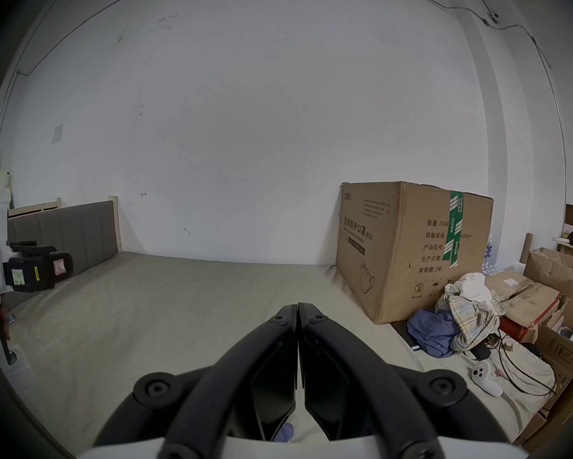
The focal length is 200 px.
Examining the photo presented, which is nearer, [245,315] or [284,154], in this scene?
[245,315]

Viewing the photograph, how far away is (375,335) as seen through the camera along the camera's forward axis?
1.843 ft

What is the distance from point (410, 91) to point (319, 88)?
671 millimetres

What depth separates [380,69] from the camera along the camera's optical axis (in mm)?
955

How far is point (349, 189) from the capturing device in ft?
3.30

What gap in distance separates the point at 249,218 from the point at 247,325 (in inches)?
26.11

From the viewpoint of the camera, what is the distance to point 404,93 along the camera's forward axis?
99.3cm

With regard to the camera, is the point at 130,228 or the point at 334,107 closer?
the point at 334,107

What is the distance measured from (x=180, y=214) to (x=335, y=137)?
1041 mm

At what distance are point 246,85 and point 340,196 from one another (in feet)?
2.90

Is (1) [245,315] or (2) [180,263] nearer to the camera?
(1) [245,315]

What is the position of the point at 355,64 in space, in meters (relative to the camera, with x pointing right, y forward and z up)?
(0.434, 0.952, 1.072)

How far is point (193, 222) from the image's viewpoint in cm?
114.9

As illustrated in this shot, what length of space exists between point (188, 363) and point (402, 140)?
1518 millimetres

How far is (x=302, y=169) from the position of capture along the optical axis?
1102 millimetres

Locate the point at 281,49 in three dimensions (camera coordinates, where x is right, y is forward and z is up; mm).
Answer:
(-58, 929, 1130)

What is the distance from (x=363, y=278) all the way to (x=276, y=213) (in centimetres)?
60.9

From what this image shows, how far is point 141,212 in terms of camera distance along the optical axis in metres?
1.12

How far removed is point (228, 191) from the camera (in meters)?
1.12

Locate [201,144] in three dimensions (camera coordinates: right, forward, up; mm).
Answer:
(-508, 1054, 492)

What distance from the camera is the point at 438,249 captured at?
0.56 metres
